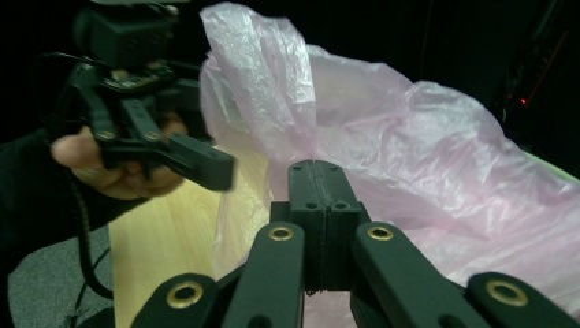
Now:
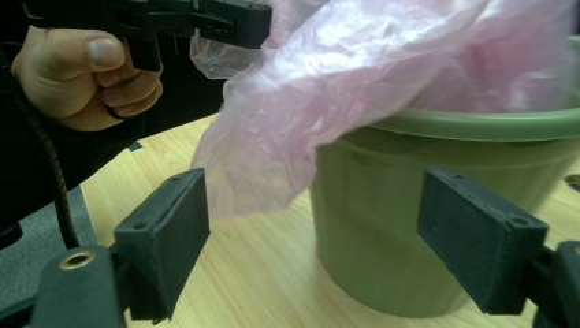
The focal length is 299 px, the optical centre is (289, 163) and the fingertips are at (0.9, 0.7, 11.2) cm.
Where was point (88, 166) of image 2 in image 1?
[110, 215]
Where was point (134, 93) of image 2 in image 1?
[153, 181]
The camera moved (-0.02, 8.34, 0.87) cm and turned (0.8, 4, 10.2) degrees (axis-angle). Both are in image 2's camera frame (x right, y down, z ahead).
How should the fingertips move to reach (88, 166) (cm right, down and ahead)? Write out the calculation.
In image 1: (110, 215)
Lens distortion: small
Corrected for the turn = (110, 215) rotated by (-0.8, -4, -10.2) degrees = (93, 256)
Shift in y = 256 - 166 = 90 px
Pixels from centre = 256 - 163 = 93 px
Depth = (focal length × move down - pixels from centre × move ahead) / shift = (299 × 8.34 - 93 × 0.87) / 90 = (2493.66 - 80.91) / 90 = 2412.75 / 90 = 26.8 cm
Right of the camera ≈ -18.2 cm
Down from the camera ≈ 0.2 cm
Offset = (right, down, depth) - fingertips = (-18.2, 0.2, 26.8) - (0.9, 0.7, 11.2) = (-19.1, -0.5, 15.6) cm
Between the fingers? no
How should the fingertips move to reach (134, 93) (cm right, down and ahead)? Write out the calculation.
In image 1: (153, 181)
Lens distortion: small
Corrected for the turn = (153, 181) rotated by (-0.8, -4, -10.2) degrees = (133, 212)
Shift in y = 212 - 93 = 119 px
Pixels from centre = 212 - 163 = 49 px
Depth = (focal length × move down - pixels from centre × move ahead) / shift = (299 × 8.34 - 49 × 0.87) / 119 = (2493.66 - 42.63) / 119 = 2451.03 / 119 = 20.6 cm
Right of the camera = (x - centre x) × depth / focal length = (134 - 289) × 20.6 / 299 = -10.7 cm
Down from the camera = (y - centre y) × depth / focal length = (93 - 163) × 20.6 / 299 = -4.8 cm
Offset = (right, down, depth) - fingertips = (-10.7, -4.8, 20.6) - (0.9, 0.7, 11.2) = (-11.6, -5.5, 9.4) cm
Between the fingers? no
